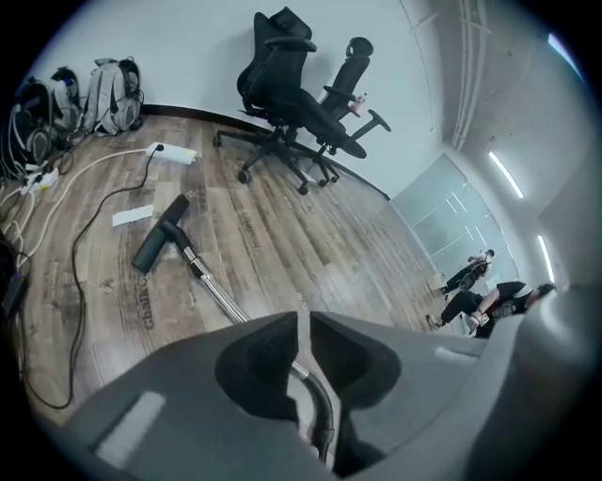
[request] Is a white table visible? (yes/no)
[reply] No.
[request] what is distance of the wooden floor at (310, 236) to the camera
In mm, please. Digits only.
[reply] 727
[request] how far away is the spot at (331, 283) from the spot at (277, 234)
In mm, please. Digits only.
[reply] 324
